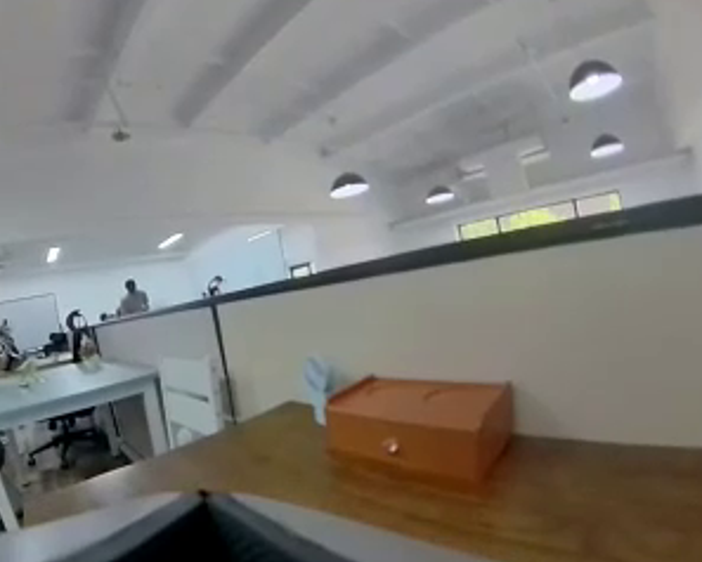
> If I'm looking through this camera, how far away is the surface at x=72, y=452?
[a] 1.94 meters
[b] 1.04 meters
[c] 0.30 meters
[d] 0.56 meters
[a]
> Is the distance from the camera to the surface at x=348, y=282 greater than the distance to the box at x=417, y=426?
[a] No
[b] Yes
[b]
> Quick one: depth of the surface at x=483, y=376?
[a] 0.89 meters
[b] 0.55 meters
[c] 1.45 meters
[b]
